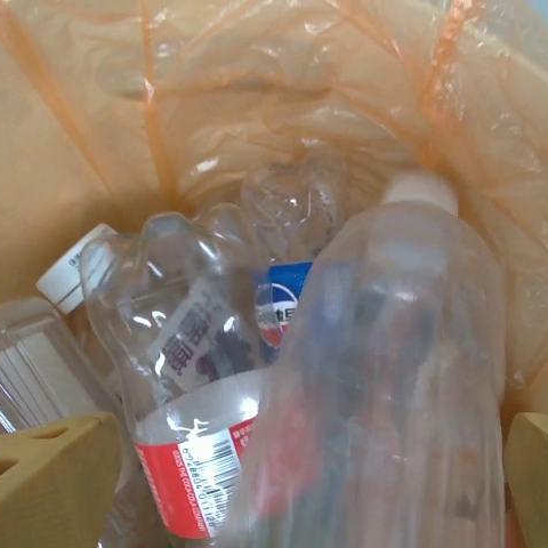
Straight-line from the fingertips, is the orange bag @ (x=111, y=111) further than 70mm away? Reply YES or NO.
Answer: YES.
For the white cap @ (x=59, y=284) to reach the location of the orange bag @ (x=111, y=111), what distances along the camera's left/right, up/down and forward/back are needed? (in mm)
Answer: 23mm to the right; 67mm up; 6mm back.
